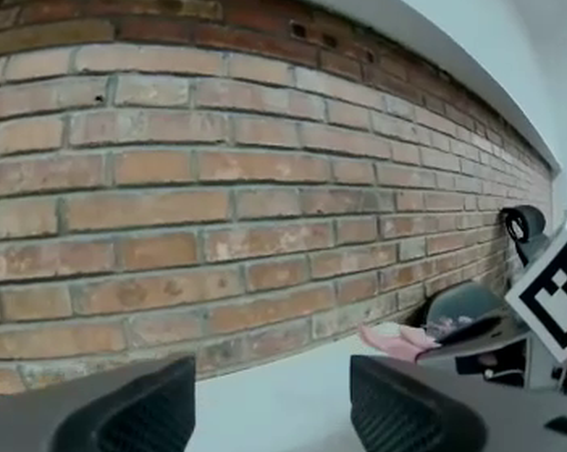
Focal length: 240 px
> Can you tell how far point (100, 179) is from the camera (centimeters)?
About 27.8 cm
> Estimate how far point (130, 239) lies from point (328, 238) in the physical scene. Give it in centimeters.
About 32.5 cm
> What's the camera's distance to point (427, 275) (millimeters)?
About 587 mm
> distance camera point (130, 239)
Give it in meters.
About 0.295 m
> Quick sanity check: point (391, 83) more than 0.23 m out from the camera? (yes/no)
Yes
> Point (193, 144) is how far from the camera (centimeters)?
About 33.5 cm
